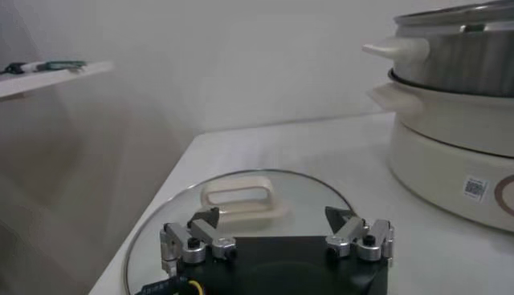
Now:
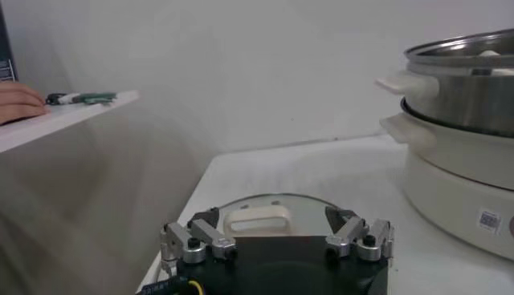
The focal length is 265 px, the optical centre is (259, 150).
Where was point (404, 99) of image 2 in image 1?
[392, 70]
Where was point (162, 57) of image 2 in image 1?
[139, 27]
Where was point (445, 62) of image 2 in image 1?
[436, 21]
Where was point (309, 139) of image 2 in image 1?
[294, 118]
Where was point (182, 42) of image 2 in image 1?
[161, 11]
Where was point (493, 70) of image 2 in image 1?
[486, 24]
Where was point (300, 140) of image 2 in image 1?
[285, 119]
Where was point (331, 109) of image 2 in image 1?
[317, 87]
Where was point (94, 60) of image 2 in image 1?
[63, 28]
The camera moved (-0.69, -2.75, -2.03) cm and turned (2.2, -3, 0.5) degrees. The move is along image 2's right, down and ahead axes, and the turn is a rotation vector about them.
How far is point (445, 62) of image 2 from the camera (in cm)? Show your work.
Same point in image 1: (436, 21)
Lens distortion: small
With the camera's turn undone = (436, 21) rotated by (-2.2, 3, -0.5) degrees = (452, 27)
Parallax in y = 27 - 62 = -35 px
Pixels from centre = 27 - 150 = -123 px
Depth = (focal length * move down - pixels from centre * move ahead) / parallax = (265 * (-2.75) - (-123) * (-2.03)) / (-35) = (-728.75 - 249.69) / (-35) = -978.44 / (-35) = 28.0 cm
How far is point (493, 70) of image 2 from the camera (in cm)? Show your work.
Same point in image 1: (486, 24)
Lens distortion: small
With the camera's turn undone = (486, 24) rotated by (-2.2, 3, -0.5) degrees = (506, 29)
Parallax in y = 29 - 70 = -41 px
Pixels from centre = 29 - 150 = -121 px
Depth = (focal length * move down - pixels from centre * move ahead) / parallax = (265 * (-2.75) - (-121) * (-2.03)) / (-41) = (-728.75 - 245.63) / (-41) = -974.38 / (-41) = 23.8 cm
